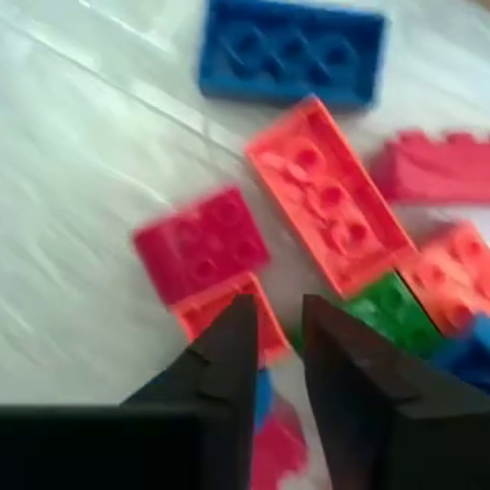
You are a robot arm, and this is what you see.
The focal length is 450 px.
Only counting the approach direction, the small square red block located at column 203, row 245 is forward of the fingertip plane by 5.5 cm.
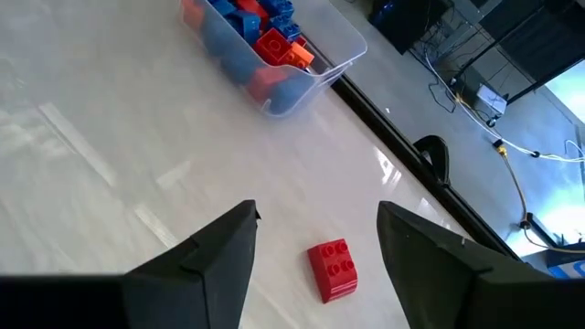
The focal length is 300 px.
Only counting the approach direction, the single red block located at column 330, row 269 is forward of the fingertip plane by 11.3 cm.
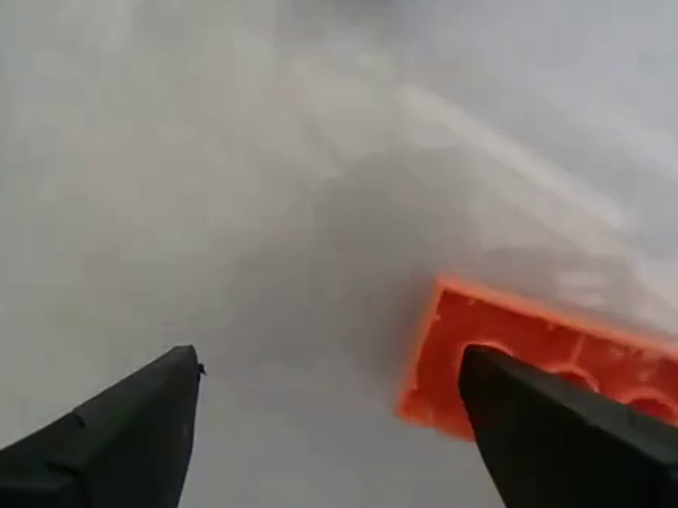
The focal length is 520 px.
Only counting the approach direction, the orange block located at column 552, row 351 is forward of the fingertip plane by 1.0 cm.
